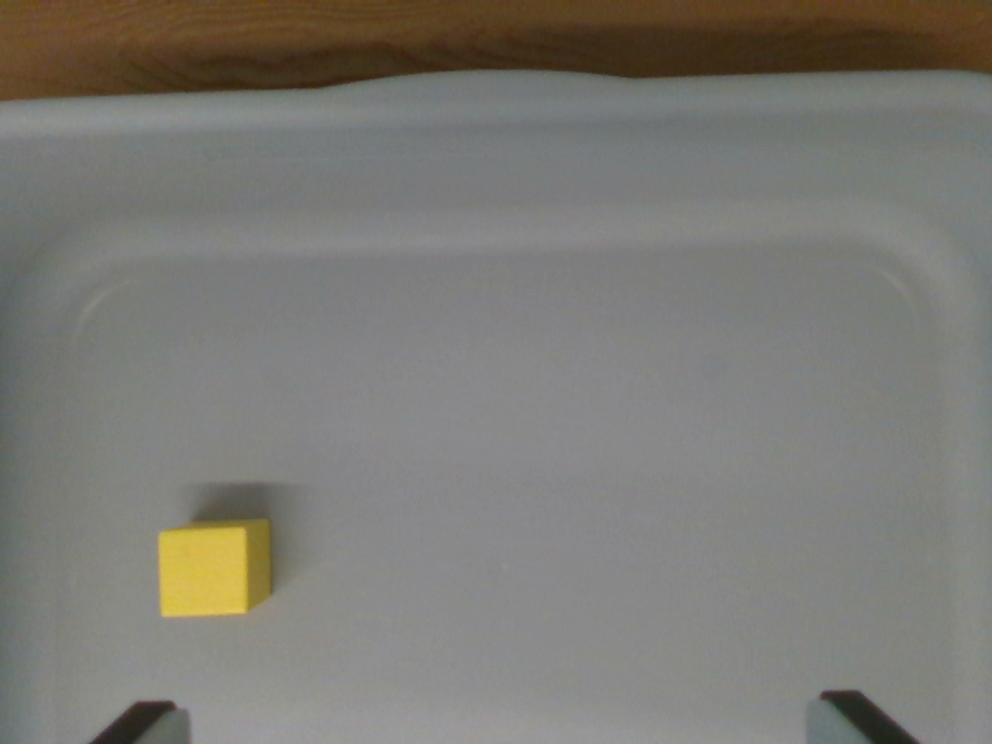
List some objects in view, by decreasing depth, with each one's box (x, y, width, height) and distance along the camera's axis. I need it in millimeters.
- gray plastic tray: [0, 74, 992, 670], 524 mm
- yellow cube: [158, 519, 113, 98], 476 mm

